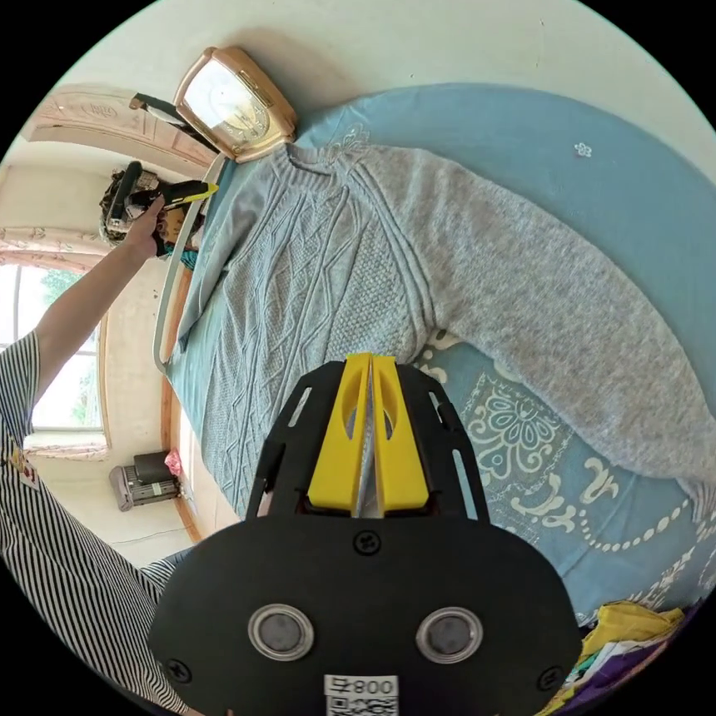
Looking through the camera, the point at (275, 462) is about 6.9 cm away.
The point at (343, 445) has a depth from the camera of 7.3 cm.
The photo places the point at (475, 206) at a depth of 19.1 cm.
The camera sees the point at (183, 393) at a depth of 65.8 cm.
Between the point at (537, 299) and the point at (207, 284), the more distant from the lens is the point at (207, 284).
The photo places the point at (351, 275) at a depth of 27.4 cm.
